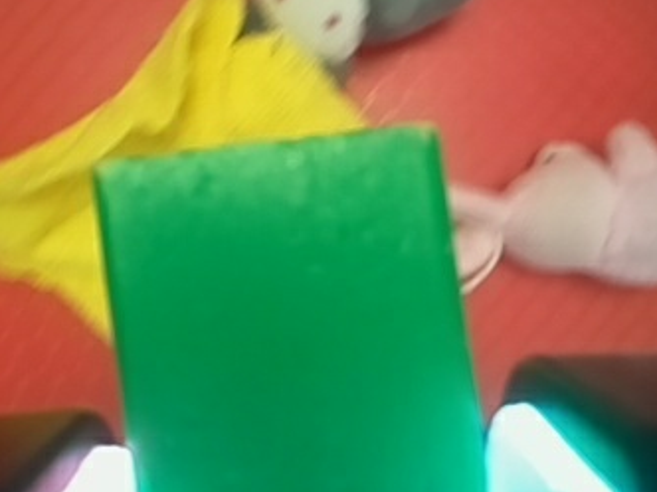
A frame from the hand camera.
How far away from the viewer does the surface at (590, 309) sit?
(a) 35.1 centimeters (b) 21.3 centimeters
(b)
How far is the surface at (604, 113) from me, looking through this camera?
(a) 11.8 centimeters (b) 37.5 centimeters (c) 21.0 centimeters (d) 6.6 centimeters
(c)
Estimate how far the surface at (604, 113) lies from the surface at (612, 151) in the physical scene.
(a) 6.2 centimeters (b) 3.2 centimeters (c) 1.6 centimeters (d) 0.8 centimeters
(b)
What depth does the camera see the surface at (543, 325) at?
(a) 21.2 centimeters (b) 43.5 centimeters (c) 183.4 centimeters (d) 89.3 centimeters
(a)
